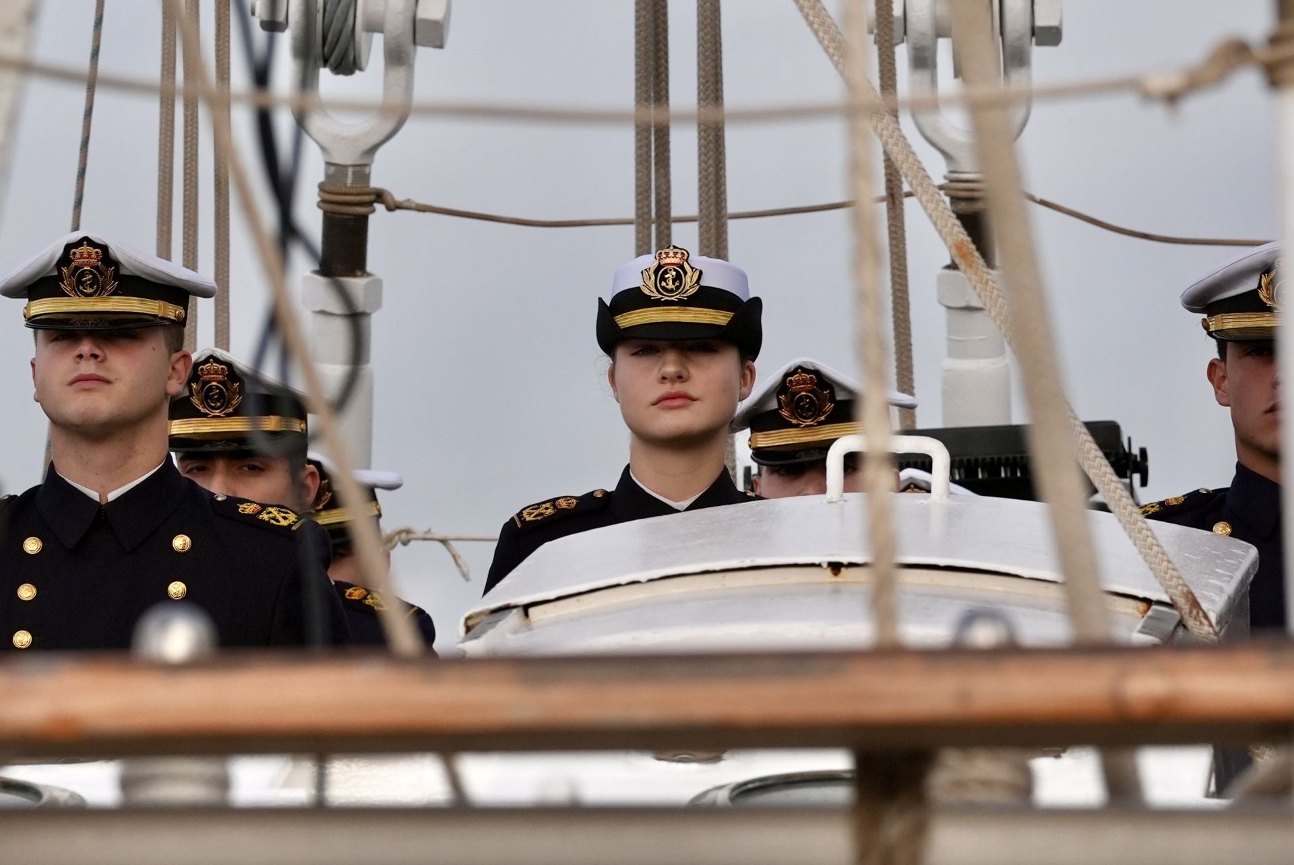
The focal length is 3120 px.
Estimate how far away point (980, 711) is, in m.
2.281
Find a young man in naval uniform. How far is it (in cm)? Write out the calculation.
Location: (1250, 418)
Endpoints: (1243, 255), (1254, 631)
Size in pixels = √((1254 - 1243)² + (631 - 255)²) = 376 px
Real size ≈ 51.2 cm
Distance = focal length × real size / size in pixels = 3120 × 51.2 / 376 = 424.9 cm
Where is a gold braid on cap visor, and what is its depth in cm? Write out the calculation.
Location: (102, 306)
Endpoints: (23, 306), (182, 308)
Size in pixels = √((182 - 23)² + (308 - 306)²) = 159 px
Real size ≈ 20.9 cm
Distance = focal length × real size / size in pixels = 3120 × 20.9 / 159 = 410.1 cm
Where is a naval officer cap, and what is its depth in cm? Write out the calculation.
Location: (803, 413)
Endpoints: (736, 428), (905, 393)
Size in pixels = √((905 - 736)² + (428 - 393)²) = 173 px
Real size ≈ 27.1 cm
Distance = focal length × real size / size in pixels = 3120 × 27.1 / 173 = 488.7 cm
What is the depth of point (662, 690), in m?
2.295
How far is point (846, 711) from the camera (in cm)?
228.3
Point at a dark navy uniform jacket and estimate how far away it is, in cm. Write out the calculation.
Location: (592, 517)
Endpoints: (496, 546), (755, 494)
Size in pixels = √((755 - 496)² + (546 - 494)²) = 264 px
Real size ≈ 37.4 cm
Distance = focal length × real size / size in pixels = 3120 × 37.4 / 264 = 442.0 cm
